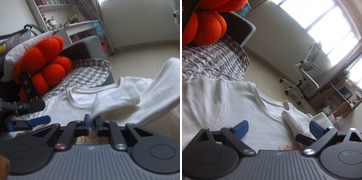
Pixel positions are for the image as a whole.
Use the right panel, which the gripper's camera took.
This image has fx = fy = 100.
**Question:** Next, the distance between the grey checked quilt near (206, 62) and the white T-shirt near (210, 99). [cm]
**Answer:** 15.5 centimeters.

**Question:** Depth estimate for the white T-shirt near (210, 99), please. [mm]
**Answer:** 141 millimeters.

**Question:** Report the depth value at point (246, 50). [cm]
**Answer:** 187.8 centimeters.

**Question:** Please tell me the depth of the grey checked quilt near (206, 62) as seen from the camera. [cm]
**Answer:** 23.6 centimeters.

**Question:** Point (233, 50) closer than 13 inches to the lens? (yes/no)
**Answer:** No.

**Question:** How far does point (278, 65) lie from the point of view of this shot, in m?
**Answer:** 2.147 meters.

